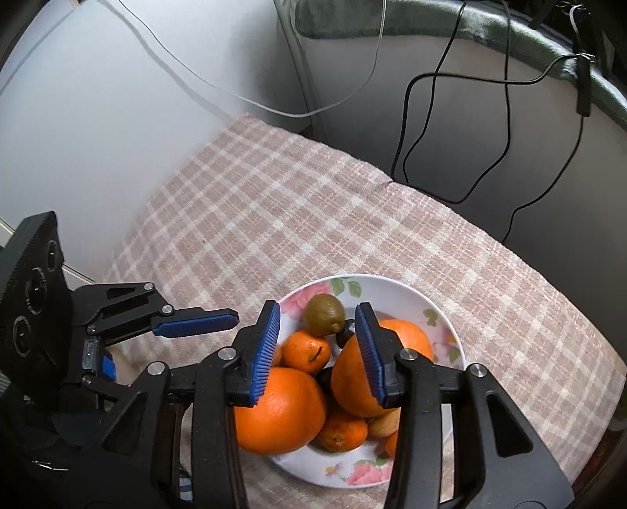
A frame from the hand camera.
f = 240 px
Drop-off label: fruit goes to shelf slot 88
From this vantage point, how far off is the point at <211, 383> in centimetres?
6.2 centimetres
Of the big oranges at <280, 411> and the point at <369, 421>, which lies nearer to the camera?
the big oranges at <280, 411>
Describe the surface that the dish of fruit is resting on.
A pinkish-beige and white checked cloth
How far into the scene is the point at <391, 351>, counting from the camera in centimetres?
8.2 centimetres
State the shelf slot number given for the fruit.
Slot 88
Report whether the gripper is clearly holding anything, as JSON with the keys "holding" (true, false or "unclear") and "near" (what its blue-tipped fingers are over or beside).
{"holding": "unclear", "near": "oranges on a plate"}
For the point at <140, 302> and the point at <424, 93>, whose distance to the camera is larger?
the point at <424, 93>
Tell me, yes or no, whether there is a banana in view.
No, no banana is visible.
